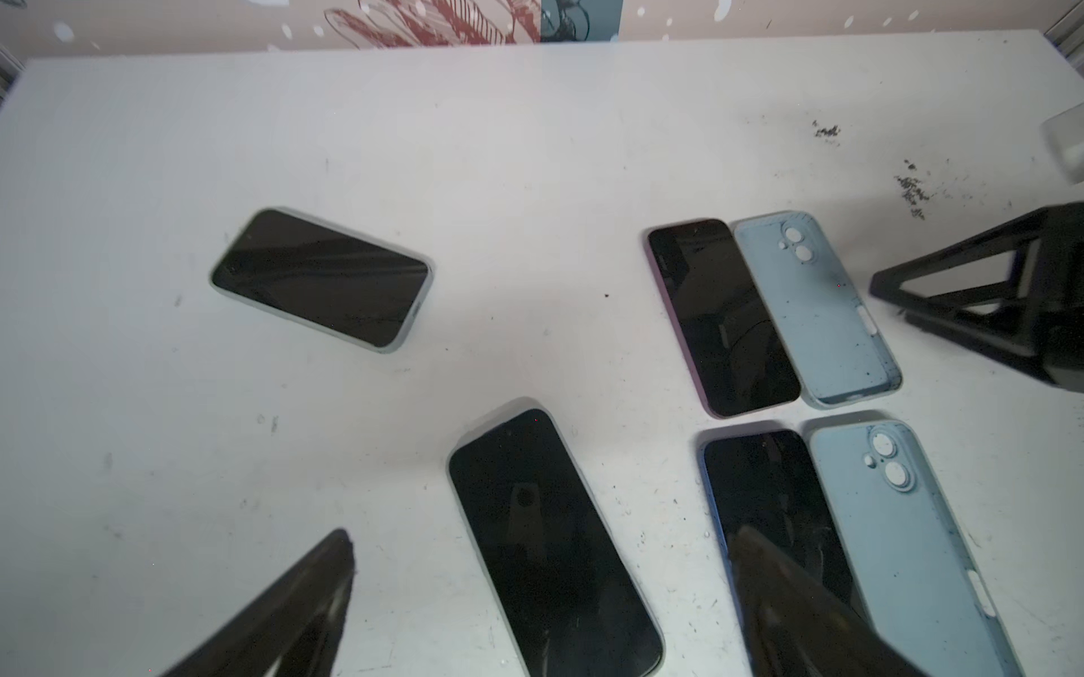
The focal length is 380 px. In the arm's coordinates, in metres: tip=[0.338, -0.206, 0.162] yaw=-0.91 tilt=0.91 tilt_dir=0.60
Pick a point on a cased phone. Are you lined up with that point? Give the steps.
Cased phone: at (558, 591)
Going straight down, the gripper lands at: (522, 533)
Gap right in the picture ≈ 0.021 m
Gap up in the picture ≈ -0.029 m
Picture right, in the arm's axes = (cos(yaw), sin(yaw)) = (cos(-0.91), sin(-0.91)) = (0.614, -0.790)
Picture up, in the arm's axes = (-sin(yaw), cos(yaw)) = (0.790, 0.614)
Move = gap right × picture right + gap up × picture up = 0.021 × (0.614, -0.790) + (-0.029) × (0.790, 0.614) = (-0.010, -0.034) m
New position = tip + move = (0.338, -0.206) + (-0.010, -0.034) = (0.328, -0.240) m
Length of the move = √((-0.010)² + (-0.034)²) = 0.035 m
Lined up (within 0.02 m)? 0.035 ≥ 0.02, so no
